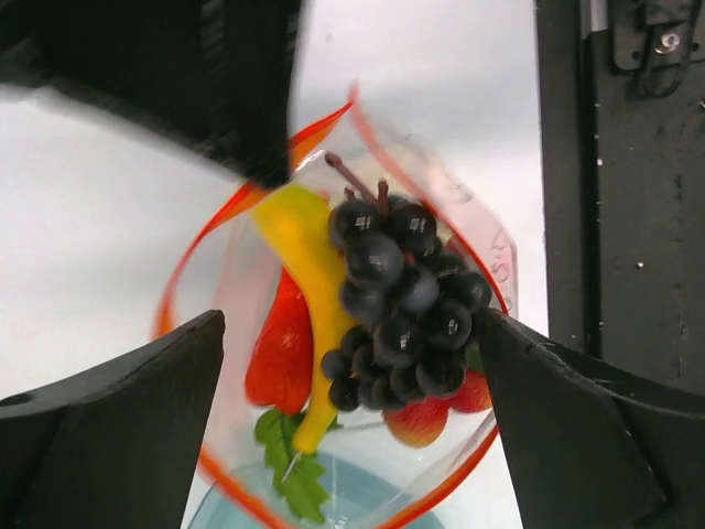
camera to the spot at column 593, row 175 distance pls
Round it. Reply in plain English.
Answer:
About 35 cm from the camera.
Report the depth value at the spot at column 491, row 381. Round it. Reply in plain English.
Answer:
Its depth is about 13 cm.
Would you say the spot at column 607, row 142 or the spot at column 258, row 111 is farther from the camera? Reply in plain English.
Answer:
The spot at column 607, row 142 sits farther back.
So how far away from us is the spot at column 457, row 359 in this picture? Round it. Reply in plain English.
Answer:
Maybe 16 cm.
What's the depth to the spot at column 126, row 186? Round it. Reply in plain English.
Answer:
It's roughly 40 cm from the lens.
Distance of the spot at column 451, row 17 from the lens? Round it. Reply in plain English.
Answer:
The camera is 34 cm from the spot at column 451, row 17.
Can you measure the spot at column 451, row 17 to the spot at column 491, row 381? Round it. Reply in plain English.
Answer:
Straight line: 31 cm.
